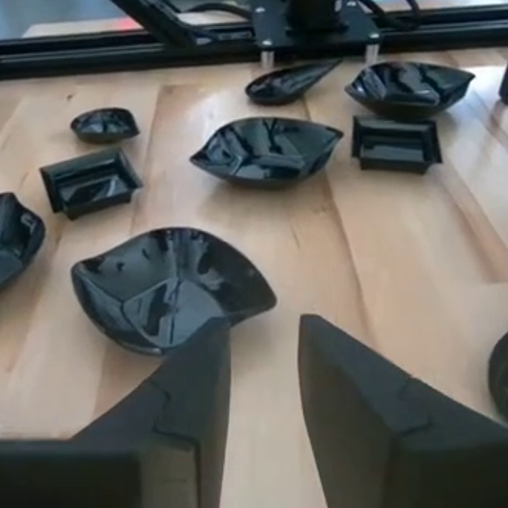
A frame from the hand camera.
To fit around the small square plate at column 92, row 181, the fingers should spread 6.2 cm.
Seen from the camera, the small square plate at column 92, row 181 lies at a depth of 35.7 cm.
